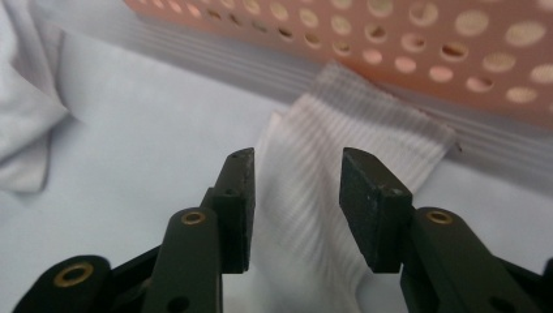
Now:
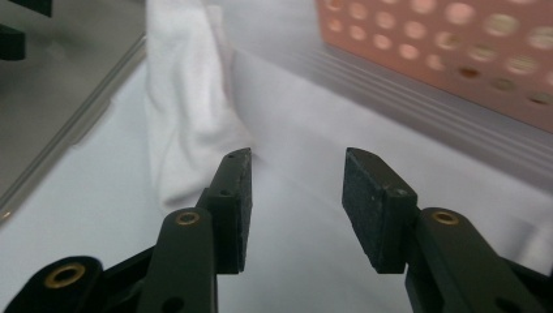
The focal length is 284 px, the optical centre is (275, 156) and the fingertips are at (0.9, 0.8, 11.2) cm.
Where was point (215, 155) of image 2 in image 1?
[18, 122]
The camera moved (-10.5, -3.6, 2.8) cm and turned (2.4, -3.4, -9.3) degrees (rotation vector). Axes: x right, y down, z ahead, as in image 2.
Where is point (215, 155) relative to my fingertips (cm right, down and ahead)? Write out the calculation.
Same point in image 1: (18, 122)
Lens distortion: small
Without the rotation = (18, 122) rotated by (-2.4, 3.4, 9.3) degrees = (56, 98)
Parallax in x = 56 - 215 = -159 px
Pixels from centre = 56 - 275 = -219 px
Depth = (focal length * move right - pixels from centre * move ahead) / parallax = (284 * (-10.5) - (-219) * 2.8) / (-159) = (-2982 - (-613.2)) / (-159) = -2368.8 / (-159) = 14.9 cm
Right of the camera = (x - centre x) * depth / focal length = (215 - 275) * 14.9 / 284 = -3.1 cm
Down from the camera = (y - centre y) * depth / focal length = (155 - 156) * 14.9 / 284 = -0.1 cm
Offset = (right, down, depth) - fingertips = (-3.1, -0.1, 14.9) - (0.9, 0.8, 11.2) = (-4.0, -0.9, 3.7) cm
Would the fingertips close on that exact spot? no
